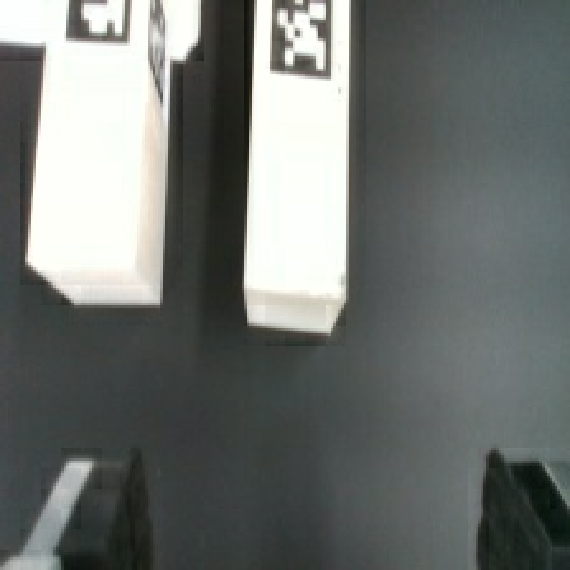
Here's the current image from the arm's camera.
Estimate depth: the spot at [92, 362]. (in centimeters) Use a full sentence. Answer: The camera is separated from the spot at [92, 362] by 14 cm.
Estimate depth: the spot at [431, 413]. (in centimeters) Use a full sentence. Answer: The camera is separated from the spot at [431, 413] by 15 cm.
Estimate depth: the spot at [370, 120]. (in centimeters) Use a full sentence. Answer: The camera is separated from the spot at [370, 120] by 16 cm.
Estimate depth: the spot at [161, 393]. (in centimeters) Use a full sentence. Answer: The camera is separated from the spot at [161, 393] by 14 cm.
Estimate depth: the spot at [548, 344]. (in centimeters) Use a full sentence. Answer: The camera is separated from the spot at [548, 344] by 15 cm.
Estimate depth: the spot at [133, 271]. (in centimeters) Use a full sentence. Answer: The camera is separated from the spot at [133, 271] by 12 cm.
